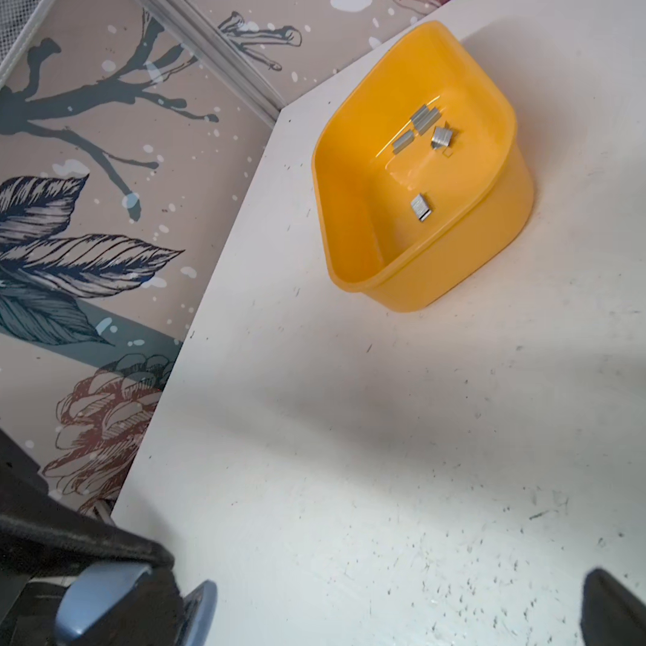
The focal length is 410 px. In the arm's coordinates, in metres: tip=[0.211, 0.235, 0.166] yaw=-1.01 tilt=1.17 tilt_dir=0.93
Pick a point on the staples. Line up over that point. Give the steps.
Staples: pixel (444, 138)
Where the gripper would land: (587, 608)
Gap right in the picture ≈ -0.024 m
Gap up in the picture ≈ 0.351 m
Picture right, in the arm's axes = (cos(yaw), sin(yaw)) = (cos(-1.01), sin(-1.01)) = (0.532, -0.847)
Picture up, in the arm's axes = (-sin(yaw), cos(yaw)) = (0.847, 0.532)
Move = gap right * picture right + gap up * picture up = -0.024 * (0.532, -0.847) + 0.351 * (0.847, 0.532) = (0.285, 0.207) m
Target = tip + move = (0.211, 0.235) + (0.285, 0.207) = (0.496, 0.442) m
Length of the move = sqrt(0.285^2 + 0.207^2) = 0.352 m
Lined up already (within 0.02 m)? 0.352 >= 0.02, so no
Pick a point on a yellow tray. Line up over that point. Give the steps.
Yellow tray: pixel (492, 213)
Where the gripper would land: (587, 608)
Gap right in the picture ≈ 0.012 m (as if seen from straight overhead; perspective puts the point's pixel left of the landing spot)
Gap up in the picture ≈ 0.205 m
Picture right, in the arm's axes = (cos(yaw), sin(yaw)) = (cos(-1.01), sin(-1.01)) = (0.532, -0.847)
Picture up, in the arm's axes = (-sin(yaw), cos(yaw)) = (0.847, 0.532)
Move = gap right * picture right + gap up * picture up = 0.012 * (0.532, -0.847) + 0.205 * (0.847, 0.532) = (0.180, 0.099) m
Target = tip + move = (0.211, 0.235) + (0.180, 0.099) = (0.391, 0.334) m
Length of the move = sqrt(0.180^2 + 0.099^2) = 0.205 m
Lined up already (within 0.02 m)? 0.205 >= 0.02, so no
